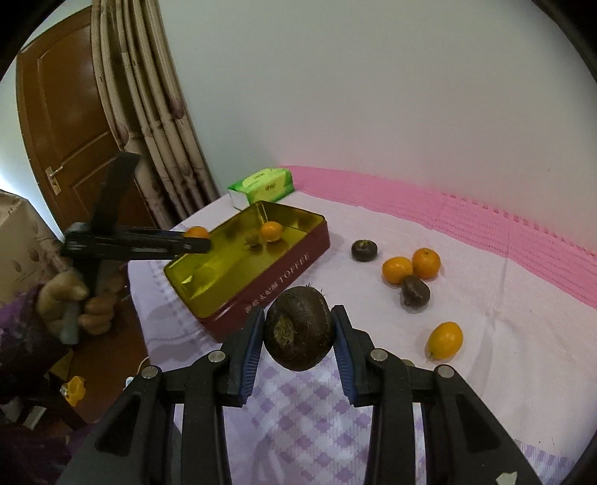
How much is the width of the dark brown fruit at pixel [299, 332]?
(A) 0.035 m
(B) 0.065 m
A
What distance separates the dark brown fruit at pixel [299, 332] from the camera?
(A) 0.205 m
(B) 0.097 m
B
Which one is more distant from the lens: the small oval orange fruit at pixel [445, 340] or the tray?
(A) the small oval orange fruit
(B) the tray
B
